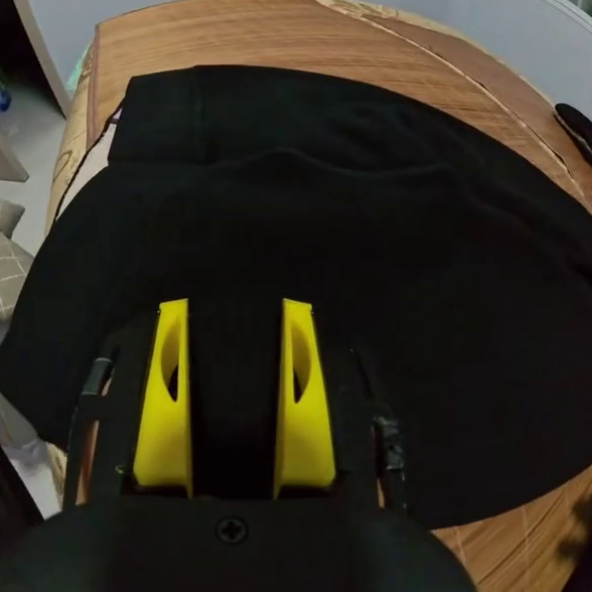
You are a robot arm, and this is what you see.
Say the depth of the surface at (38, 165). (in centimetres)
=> 108.1 centimetres
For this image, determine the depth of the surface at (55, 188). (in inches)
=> 9.7 inches
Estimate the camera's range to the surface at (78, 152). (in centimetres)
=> 25.5 centimetres
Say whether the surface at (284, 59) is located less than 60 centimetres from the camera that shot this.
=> Yes
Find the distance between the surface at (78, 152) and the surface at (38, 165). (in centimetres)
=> 155.6 centimetres
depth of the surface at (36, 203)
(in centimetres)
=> 97.4 centimetres
